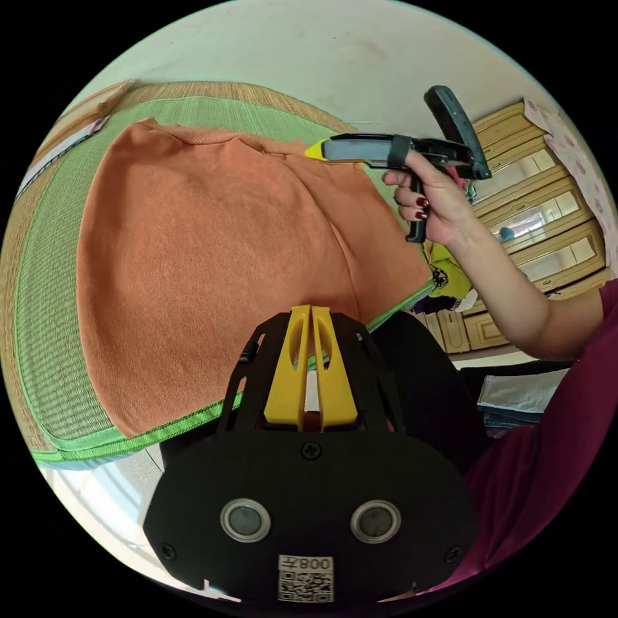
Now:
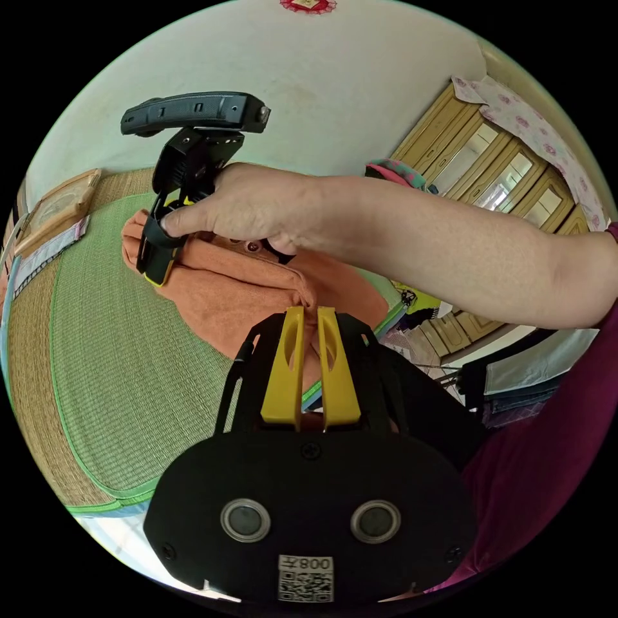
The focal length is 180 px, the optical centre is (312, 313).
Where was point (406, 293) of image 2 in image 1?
[439, 272]
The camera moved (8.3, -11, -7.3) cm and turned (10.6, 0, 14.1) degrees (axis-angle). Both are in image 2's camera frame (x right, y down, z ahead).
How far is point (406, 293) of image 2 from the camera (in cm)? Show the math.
In image 1: (439, 272)
Lens distortion: too large to triangulate
Depth by eye ≈ 82.9 cm
